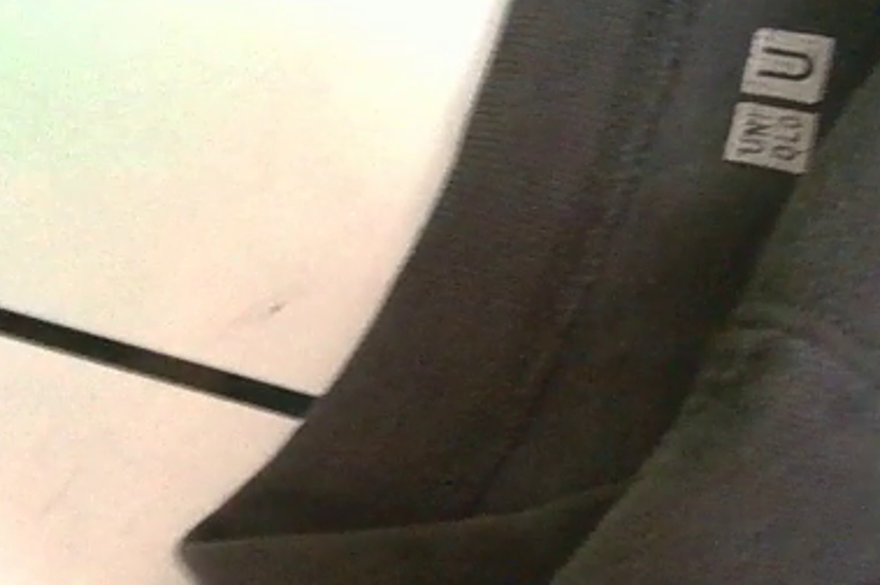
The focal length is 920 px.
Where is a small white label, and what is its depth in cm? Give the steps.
Location: (790, 63)
Edge pixels: (747, 59), (829, 72)
Size in the image = √((829 − 747)² + (72 − 59)²) = 83 px
Actual size ≈ 1.1 cm
Distance from the camera = focal length × actual size / size in the image = 920 × 1.1 / 83 = 12.2 cm
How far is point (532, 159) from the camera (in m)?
0.127
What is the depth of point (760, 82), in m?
0.125
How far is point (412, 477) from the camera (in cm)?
12.4
